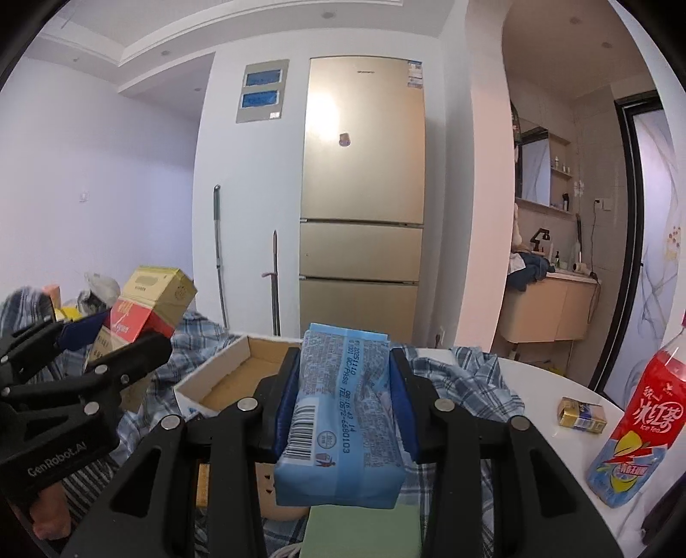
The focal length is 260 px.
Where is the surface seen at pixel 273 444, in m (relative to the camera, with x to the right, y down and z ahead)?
(-0.020, 0.045, 0.063)

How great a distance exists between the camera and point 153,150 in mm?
2229

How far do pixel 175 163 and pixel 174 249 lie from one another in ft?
3.734

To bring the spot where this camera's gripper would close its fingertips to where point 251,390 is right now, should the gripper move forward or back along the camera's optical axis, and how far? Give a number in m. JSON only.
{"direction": "forward", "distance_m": 0.206}

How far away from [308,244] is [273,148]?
0.848 m

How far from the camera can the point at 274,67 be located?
132.0cm

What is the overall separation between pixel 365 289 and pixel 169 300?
102.7 cm

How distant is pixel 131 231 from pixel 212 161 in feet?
5.344

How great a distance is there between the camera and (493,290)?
117.3 centimetres

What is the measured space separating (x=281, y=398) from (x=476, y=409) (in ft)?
0.907

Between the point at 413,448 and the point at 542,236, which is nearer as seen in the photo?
the point at 413,448

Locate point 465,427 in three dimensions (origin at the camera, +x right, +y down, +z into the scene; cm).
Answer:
(3.6, 4.1, 6.3)

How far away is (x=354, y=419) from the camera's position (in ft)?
0.271

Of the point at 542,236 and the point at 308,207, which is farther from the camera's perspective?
the point at 542,236

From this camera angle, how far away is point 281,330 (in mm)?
1775

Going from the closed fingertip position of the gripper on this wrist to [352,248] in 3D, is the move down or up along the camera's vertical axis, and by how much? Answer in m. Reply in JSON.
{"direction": "up", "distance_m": 0.195}

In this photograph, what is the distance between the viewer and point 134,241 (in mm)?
2266

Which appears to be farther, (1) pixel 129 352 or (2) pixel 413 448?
(1) pixel 129 352

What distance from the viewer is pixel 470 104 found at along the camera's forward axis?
97.2cm

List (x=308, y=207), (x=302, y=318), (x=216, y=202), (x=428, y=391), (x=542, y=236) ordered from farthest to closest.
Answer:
(x=216, y=202)
(x=542, y=236)
(x=302, y=318)
(x=308, y=207)
(x=428, y=391)

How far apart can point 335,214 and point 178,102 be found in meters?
2.891

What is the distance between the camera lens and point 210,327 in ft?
1.621

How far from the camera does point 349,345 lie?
0.379 ft

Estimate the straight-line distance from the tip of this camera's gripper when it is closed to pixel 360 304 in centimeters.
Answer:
102.7

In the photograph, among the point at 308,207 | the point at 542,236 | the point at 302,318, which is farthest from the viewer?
the point at 542,236

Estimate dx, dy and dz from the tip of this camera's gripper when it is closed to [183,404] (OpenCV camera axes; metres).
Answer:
(-0.189, 0.103, 0.118)

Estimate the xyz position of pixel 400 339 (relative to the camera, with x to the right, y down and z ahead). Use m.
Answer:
(0.268, 0.241, 1.173)
